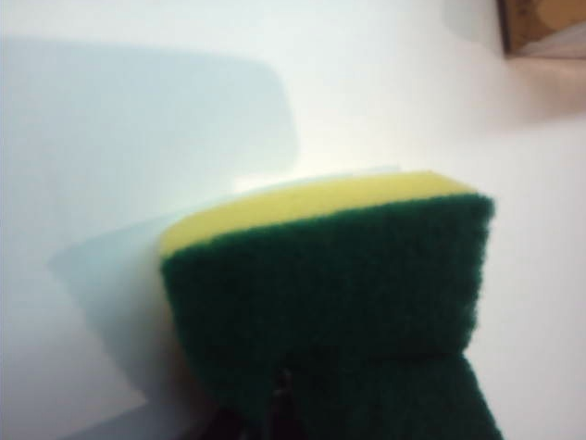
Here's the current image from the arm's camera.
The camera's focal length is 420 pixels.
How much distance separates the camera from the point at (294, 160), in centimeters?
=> 10.1 centimeters
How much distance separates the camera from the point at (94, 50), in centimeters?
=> 8.0 centimeters
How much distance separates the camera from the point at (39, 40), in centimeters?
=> 7.6 centimeters
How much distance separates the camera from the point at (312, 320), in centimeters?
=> 8.0 centimeters
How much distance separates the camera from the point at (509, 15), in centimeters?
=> 13.4 centimeters
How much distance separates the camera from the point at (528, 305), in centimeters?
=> 14.5 centimeters
